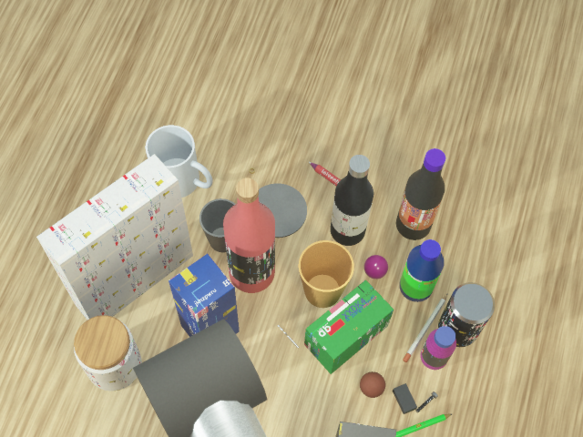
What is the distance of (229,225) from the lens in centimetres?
132.0

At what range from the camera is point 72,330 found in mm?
1460

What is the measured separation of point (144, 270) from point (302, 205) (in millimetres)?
300

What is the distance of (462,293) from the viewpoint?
1369 millimetres

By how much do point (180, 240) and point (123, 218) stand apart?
0.200 m

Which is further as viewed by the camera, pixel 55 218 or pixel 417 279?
pixel 55 218

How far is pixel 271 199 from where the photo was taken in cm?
156.2

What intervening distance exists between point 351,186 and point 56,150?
0.552m

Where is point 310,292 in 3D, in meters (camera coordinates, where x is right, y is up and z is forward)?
(0.029, -0.115, 1.420)

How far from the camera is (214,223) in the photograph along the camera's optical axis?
4.984 ft

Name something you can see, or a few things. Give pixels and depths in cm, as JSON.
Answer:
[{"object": "cup", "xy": [325, 272], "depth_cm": 149.8}, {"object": "mug", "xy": [176, 152], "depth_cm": 157.4}]

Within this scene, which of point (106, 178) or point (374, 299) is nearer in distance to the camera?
point (374, 299)

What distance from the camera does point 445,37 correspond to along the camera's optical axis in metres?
1.718

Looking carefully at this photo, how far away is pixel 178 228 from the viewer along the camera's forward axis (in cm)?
139.6

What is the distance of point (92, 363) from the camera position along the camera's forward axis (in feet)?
4.301

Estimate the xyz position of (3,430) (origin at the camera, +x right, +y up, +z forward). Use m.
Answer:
(-0.437, -0.321, 1.391)

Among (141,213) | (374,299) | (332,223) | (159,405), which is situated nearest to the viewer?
(159,405)

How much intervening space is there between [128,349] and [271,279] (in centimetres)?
27.0
